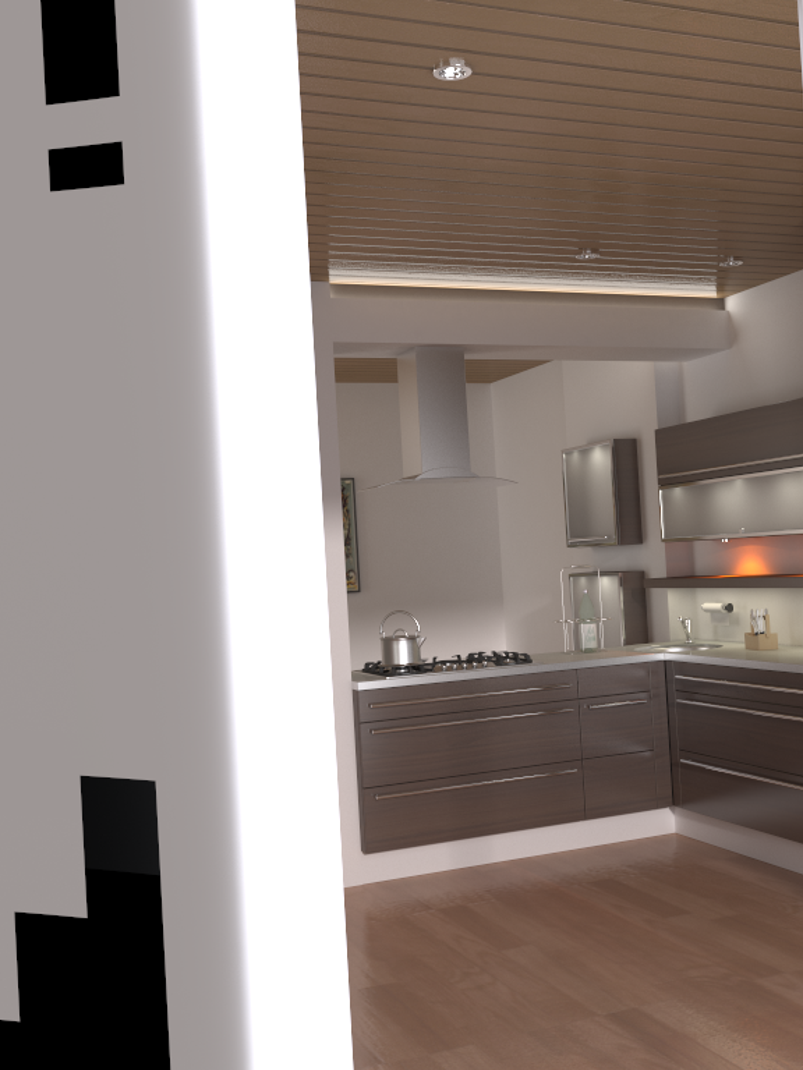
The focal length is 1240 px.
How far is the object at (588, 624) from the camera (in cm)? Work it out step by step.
Edge pixels: (586, 590), (586, 651)
Actual size ≈ 31.8 cm
Size in pixels = 651 − 590 = 61 px
Depth = focal length × actual size / size in pixels = 1240 × 31.8 / 61 = 646.4 cm
